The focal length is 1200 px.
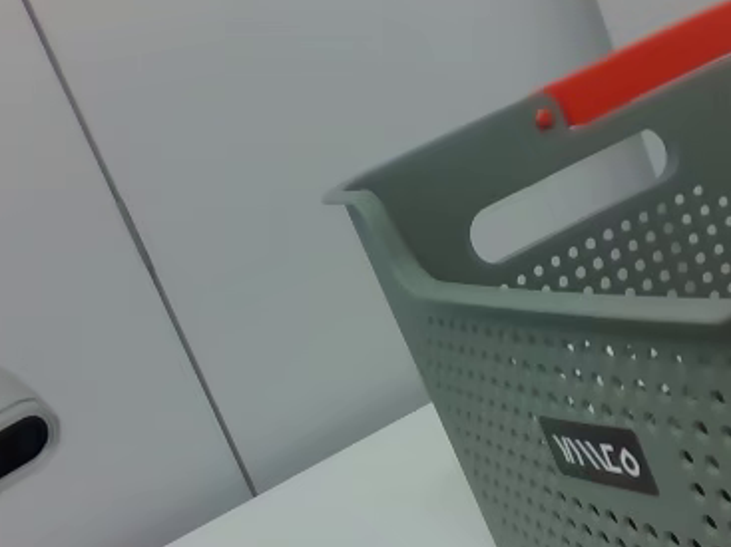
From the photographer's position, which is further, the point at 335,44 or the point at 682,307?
the point at 335,44

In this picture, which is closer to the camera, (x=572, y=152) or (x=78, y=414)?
(x=572, y=152)

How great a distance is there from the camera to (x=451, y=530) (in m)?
0.63

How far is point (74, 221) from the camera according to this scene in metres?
0.80

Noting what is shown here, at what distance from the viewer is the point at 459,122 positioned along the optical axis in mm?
873

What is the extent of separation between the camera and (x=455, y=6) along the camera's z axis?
2.829 feet

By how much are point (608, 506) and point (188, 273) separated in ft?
1.60

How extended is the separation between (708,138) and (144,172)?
15.07 inches

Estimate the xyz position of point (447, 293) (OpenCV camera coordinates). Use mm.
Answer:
(28, 7, 410)

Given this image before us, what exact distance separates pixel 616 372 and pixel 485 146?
228mm

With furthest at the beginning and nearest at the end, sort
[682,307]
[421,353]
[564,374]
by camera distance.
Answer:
[421,353] → [564,374] → [682,307]

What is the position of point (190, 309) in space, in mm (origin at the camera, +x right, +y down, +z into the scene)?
(-120, 25, 827)

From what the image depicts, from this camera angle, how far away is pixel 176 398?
2.721 ft

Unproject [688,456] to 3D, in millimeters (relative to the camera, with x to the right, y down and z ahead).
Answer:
(89, 51, 331)

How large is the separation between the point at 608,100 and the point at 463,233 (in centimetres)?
9.9

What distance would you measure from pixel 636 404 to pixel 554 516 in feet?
0.35

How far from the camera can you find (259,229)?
32.95 inches

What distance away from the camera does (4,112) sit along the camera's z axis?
77.6 cm

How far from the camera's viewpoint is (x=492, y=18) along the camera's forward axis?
872 millimetres

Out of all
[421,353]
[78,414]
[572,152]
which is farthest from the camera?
[78,414]

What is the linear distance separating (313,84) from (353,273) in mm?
134

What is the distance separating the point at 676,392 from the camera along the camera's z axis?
318mm
